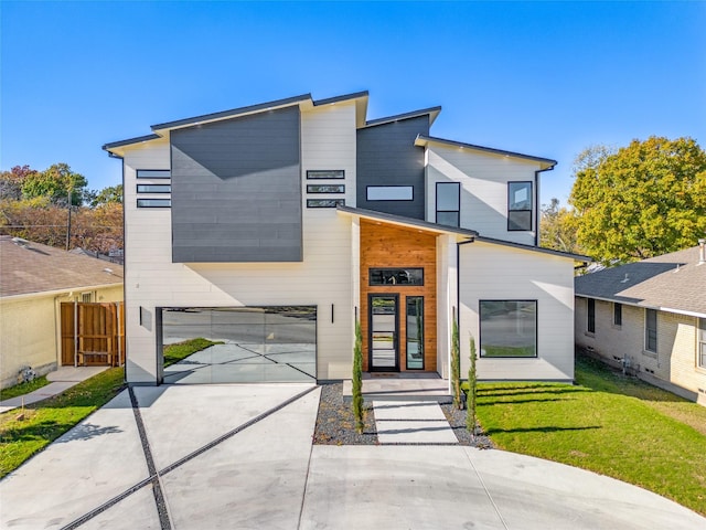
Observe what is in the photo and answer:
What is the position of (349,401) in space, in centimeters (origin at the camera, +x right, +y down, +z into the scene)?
(-9, 307, 843)

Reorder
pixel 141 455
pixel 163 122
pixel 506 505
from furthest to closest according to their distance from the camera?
pixel 163 122 > pixel 141 455 > pixel 506 505

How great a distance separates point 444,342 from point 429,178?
4654 mm

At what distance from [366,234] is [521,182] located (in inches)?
190

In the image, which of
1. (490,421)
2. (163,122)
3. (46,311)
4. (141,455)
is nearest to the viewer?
(141,455)

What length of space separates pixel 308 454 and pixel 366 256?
17.8 ft

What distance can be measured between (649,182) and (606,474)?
17204 mm

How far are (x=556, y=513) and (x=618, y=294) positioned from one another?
9.22 metres

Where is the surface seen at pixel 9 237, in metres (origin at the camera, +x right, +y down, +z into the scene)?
(-13.69, -1.08, 14.92)

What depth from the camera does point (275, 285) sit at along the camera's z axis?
32.2 ft

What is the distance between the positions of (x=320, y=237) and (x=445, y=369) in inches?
182

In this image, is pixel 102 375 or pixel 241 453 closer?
pixel 241 453

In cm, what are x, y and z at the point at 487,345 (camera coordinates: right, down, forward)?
(341, 203, 952)

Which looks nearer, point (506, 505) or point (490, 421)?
point (506, 505)

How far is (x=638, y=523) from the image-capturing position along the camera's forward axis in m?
4.47

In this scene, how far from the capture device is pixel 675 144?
57.9ft

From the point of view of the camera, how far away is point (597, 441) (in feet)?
21.2

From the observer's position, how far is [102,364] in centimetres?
1144

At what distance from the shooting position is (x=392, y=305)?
1034cm

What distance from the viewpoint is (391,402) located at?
840cm

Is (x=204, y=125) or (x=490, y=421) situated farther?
(x=204, y=125)

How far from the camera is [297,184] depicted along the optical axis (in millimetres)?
9320

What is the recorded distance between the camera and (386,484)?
5328 mm
